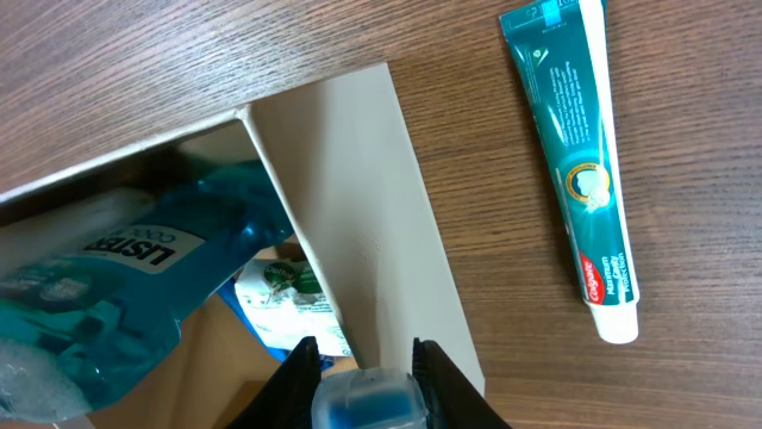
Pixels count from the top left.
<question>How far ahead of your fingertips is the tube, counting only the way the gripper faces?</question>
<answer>8.2 centimetres.</answer>
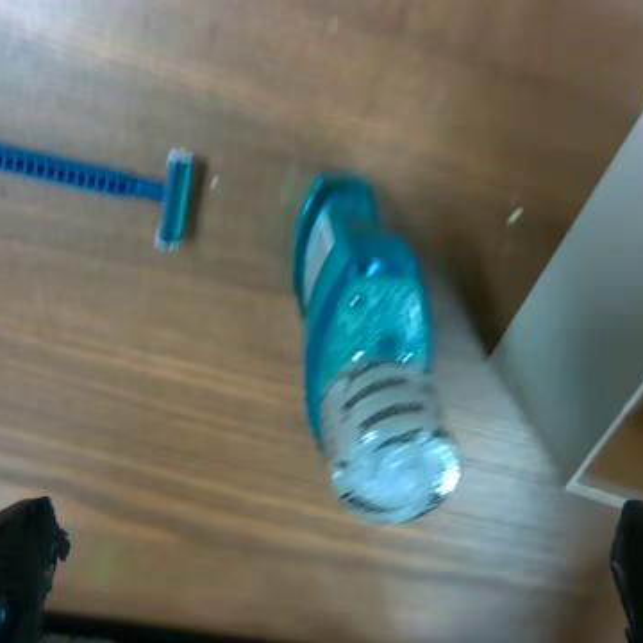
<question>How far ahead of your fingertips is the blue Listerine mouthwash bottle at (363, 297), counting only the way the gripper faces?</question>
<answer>8.0 centimetres.</answer>
